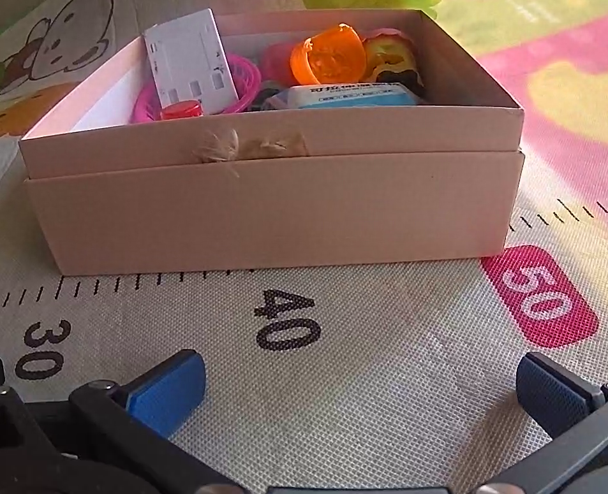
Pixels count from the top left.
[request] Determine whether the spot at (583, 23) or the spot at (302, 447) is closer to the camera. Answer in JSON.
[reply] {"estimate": "spot at (302, 447)"}
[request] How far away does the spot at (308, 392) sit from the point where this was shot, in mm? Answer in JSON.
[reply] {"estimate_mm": 151}
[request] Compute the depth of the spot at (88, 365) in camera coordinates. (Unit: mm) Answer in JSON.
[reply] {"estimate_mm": 164}
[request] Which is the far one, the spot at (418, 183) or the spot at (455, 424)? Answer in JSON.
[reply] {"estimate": "spot at (418, 183)"}
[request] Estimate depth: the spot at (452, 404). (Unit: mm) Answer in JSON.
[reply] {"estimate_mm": 142}
